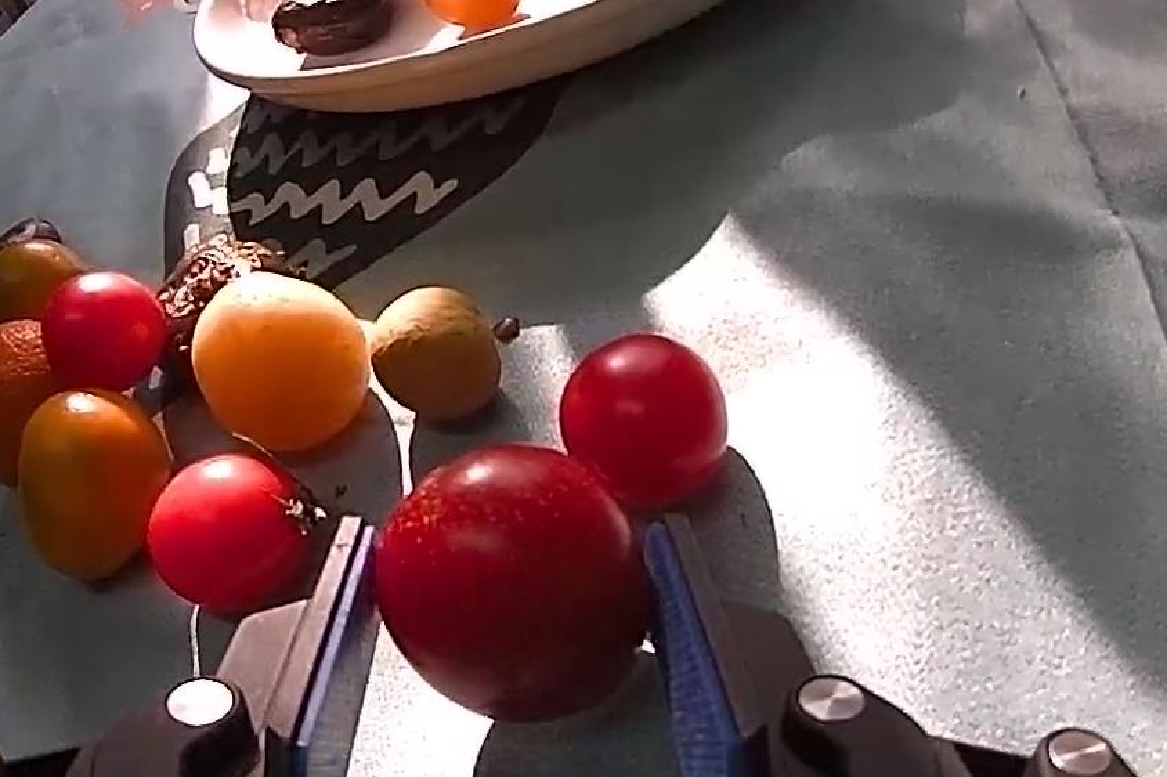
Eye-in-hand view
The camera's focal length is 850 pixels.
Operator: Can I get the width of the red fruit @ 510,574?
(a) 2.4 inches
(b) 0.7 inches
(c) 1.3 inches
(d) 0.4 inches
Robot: (c)
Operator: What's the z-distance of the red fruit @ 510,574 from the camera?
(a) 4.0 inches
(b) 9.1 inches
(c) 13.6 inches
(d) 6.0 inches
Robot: (a)
